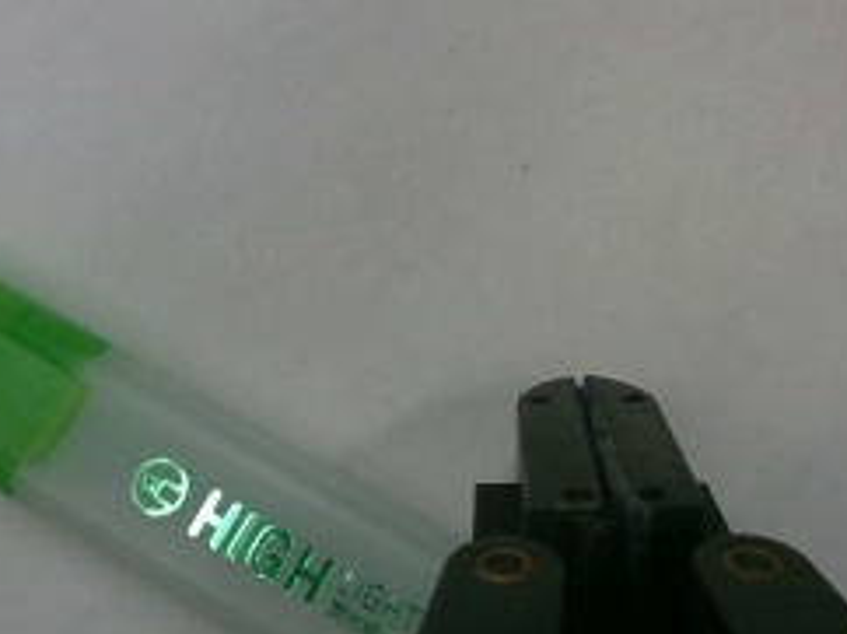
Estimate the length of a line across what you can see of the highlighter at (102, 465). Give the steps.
Physical span ≈ 2.8 cm
Opposite edges: (68, 526), (156, 371)
Span in pixels = √((156 - 68)² + (526 - 371)²) = 178 px
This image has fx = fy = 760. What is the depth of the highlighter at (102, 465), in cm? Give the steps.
Distance = focal length · physical span / span in pixels = 760 · 2.8 / 178 = 12.0 cm
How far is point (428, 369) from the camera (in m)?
0.134
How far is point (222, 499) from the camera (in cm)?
12.3
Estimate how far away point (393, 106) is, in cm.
14.2
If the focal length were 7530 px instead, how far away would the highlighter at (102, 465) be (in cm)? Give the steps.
Distance = focal length · physical span / span in pixels = 7530 · 2.8 / 178 = 118.4 cm
